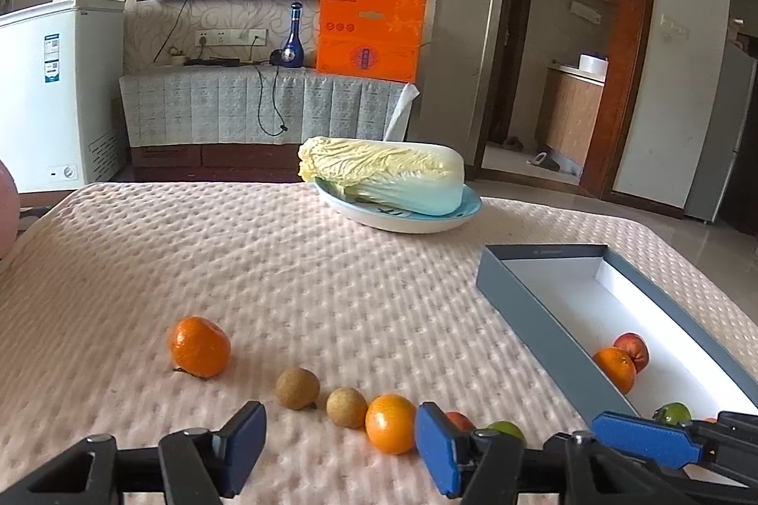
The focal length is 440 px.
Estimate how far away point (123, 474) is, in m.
0.085
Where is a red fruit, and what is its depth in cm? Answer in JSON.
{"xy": [631, 342], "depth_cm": 29.0}
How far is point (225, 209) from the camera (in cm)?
48.5
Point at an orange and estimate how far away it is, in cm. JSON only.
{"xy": [201, 347], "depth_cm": 25.6}
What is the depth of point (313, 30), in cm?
172.0
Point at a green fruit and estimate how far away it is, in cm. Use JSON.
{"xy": [673, 413], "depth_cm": 23.6}
